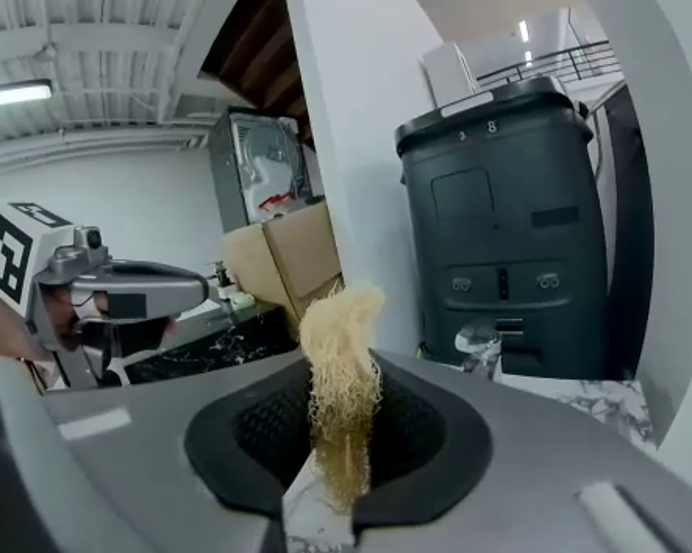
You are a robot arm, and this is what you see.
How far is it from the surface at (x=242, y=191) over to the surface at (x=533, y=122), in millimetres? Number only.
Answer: 1468
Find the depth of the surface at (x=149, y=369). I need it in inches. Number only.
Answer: 20.2
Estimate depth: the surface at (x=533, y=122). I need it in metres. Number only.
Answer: 0.388
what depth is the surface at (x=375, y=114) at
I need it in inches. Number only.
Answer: 33.1
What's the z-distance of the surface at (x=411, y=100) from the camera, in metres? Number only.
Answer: 1.088
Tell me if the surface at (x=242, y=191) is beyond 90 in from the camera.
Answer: No.
